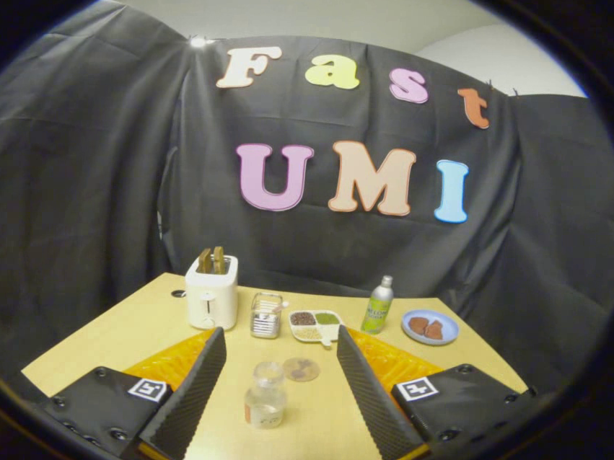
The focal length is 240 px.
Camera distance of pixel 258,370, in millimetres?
About 225 millimetres
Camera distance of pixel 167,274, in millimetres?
About 769 millimetres
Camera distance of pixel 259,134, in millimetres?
About 873 millimetres
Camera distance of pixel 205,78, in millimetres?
About 797 millimetres
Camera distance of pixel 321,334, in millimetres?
About 541 millimetres
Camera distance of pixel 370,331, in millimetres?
About 582 millimetres
